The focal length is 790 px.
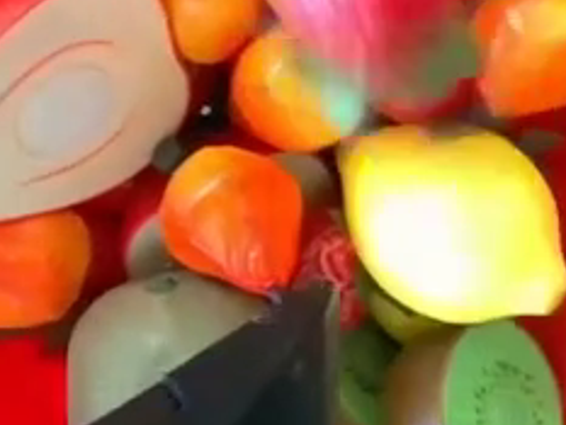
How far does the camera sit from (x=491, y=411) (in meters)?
0.183

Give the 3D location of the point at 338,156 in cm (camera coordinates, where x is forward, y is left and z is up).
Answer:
(18.8, -1.4, 1.3)

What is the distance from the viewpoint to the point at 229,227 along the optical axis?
0.574 feet

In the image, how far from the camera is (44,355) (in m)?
0.201

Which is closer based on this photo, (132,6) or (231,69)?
(132,6)

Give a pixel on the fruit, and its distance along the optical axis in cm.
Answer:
[443,222], 16.2 cm

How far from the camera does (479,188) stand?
0.530ft

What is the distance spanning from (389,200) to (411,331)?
4.4 centimetres

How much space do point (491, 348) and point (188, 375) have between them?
0.407 ft

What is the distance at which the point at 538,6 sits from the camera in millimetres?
162

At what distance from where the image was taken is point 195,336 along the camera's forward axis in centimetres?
17.2

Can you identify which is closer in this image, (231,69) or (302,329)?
(302,329)

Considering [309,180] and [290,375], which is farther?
[309,180]

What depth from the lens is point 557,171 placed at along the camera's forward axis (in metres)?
0.202

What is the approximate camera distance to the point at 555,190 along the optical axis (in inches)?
8.02

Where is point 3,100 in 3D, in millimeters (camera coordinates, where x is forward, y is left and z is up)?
(161, 52, 22)

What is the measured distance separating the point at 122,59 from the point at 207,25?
20 millimetres

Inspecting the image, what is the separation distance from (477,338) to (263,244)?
0.185 feet
